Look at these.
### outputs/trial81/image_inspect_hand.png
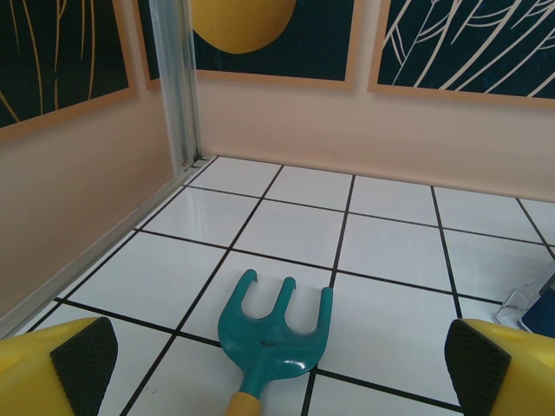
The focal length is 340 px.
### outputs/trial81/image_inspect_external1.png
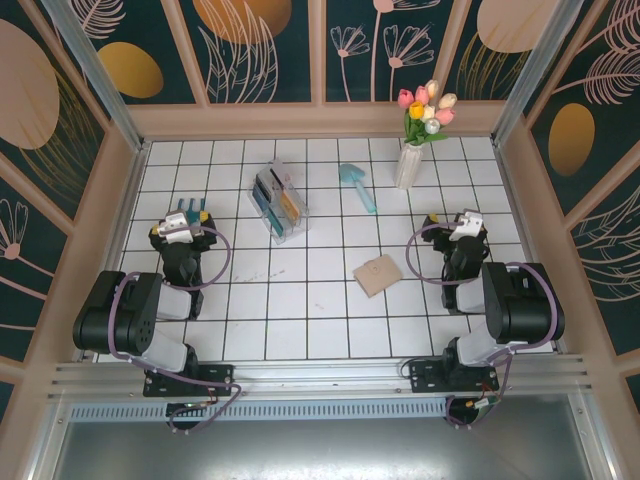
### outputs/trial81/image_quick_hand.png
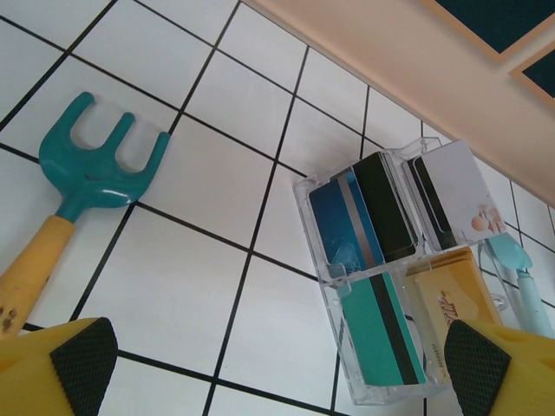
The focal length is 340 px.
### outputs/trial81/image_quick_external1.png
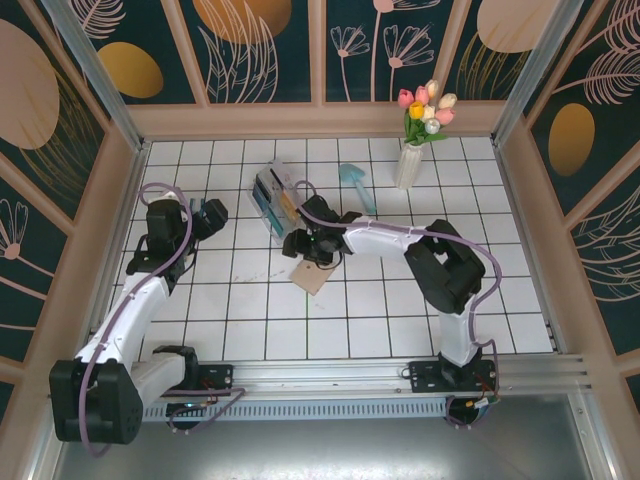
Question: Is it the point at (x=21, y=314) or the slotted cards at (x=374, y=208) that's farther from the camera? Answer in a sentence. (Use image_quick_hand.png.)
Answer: Given the point at (x=21, y=314) and the slotted cards at (x=374, y=208), the farther one from the lens is the slotted cards at (x=374, y=208).

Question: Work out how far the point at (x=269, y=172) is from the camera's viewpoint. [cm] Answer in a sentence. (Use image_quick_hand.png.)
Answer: The point at (x=269, y=172) is at a depth of 33.0 cm.

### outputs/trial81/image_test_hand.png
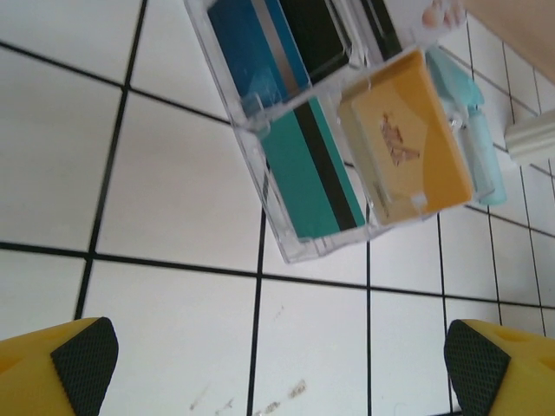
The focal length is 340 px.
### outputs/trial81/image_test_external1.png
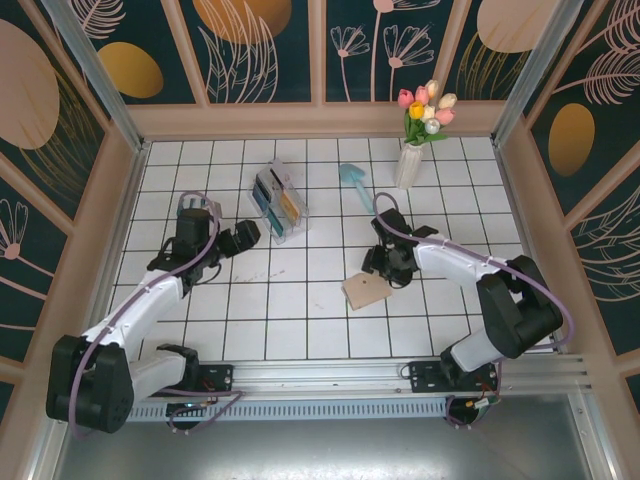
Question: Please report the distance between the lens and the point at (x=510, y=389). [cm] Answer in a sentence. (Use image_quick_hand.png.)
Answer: From the lens, the point at (x=510, y=389) is about 6.9 cm away.

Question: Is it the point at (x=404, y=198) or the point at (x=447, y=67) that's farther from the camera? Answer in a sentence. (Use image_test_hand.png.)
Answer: Of the point at (x=404, y=198) and the point at (x=447, y=67), the more remote from the camera is the point at (x=447, y=67).

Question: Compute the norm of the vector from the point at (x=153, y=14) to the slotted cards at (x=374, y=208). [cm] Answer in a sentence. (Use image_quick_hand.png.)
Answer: The slotted cards at (x=374, y=208) lies at a distance from the point at (x=153, y=14) of about 28.7 cm.

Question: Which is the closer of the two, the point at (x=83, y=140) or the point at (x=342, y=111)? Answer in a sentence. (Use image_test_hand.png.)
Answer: When the point at (x=83, y=140) and the point at (x=342, y=111) are compared by distance to the camera, the closer is the point at (x=83, y=140).

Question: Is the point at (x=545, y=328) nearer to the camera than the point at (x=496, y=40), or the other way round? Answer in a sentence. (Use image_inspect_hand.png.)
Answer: The nearer to the camera, of the point at (x=496, y=40) and the point at (x=545, y=328), is the point at (x=545, y=328).

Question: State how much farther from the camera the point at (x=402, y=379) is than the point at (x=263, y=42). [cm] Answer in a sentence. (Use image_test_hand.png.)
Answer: From the viewpoint, the point at (x=402, y=379) is farther than the point at (x=263, y=42) by approximately 5.3 cm.

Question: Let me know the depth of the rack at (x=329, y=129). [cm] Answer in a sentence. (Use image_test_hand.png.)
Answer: Along the camera's viewing axis, the rack at (x=329, y=129) is 20.8 cm out.

